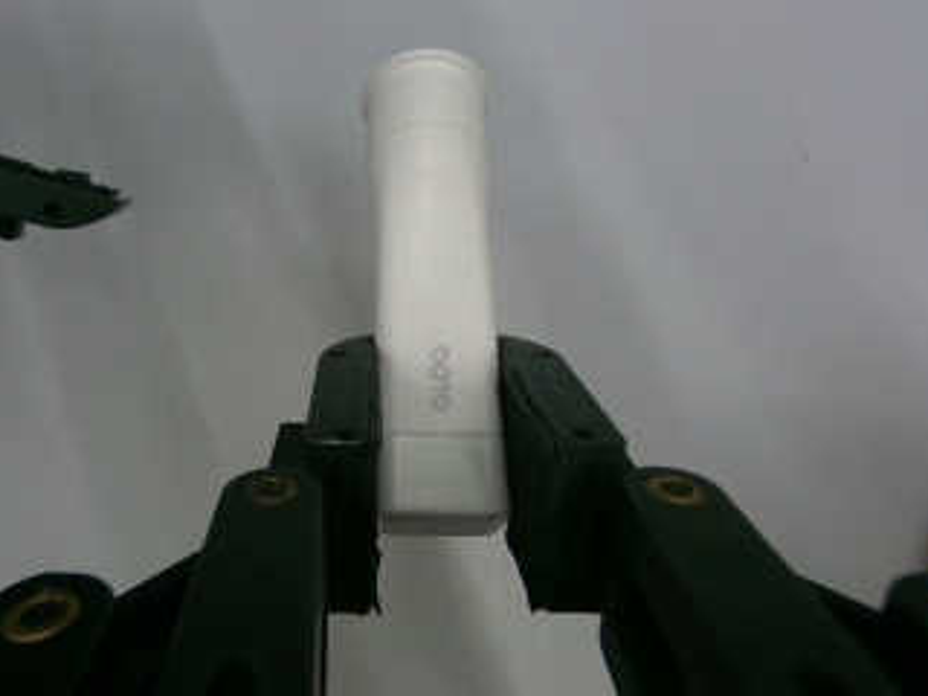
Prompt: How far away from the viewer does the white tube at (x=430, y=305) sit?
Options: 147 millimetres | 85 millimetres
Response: 85 millimetres

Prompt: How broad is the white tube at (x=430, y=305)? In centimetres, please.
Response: 1.6 centimetres.

